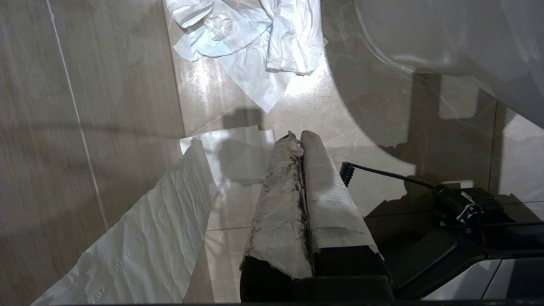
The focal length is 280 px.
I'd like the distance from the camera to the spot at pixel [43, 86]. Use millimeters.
235
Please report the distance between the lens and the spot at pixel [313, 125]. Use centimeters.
56
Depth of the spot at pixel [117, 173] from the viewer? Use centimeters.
32
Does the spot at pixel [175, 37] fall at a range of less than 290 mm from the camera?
no
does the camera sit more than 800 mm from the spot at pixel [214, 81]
no
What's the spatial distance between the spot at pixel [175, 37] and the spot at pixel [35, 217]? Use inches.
16
